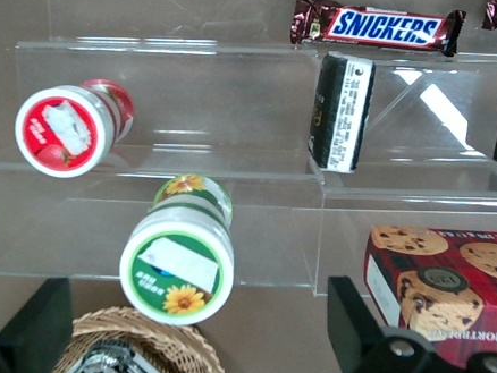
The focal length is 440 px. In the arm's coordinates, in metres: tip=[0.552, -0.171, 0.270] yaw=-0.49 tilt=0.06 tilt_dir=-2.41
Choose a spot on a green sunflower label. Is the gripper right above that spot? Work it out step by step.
Green sunflower label: at (177, 269)
Where the gripper would land: (211, 221)
Error right in the picture ≈ -0.015 m
Error up in the picture ≈ -0.021 m
Picture right, in the arm's axes = (cos(yaw), sin(yaw)) = (cos(-0.49), sin(-0.49)) = (0.882, -0.471)
Picture up, in the arm's axes = (-sin(yaw), cos(yaw)) = (0.471, 0.882)
Move = error right × picture right + error up × picture up = -0.015 × (0.882, -0.471) + (-0.021) × (0.471, 0.882) = (-0.023, -0.011) m
New position = tip + move = (0.552, -0.171) + (-0.023, -0.011) = (0.529, -0.182) m
Length of the move = √((-0.023)² + (-0.011)²) = 0.025 m
Lined up (within 0.02 m)? 0.025 ≥ 0.02, so no
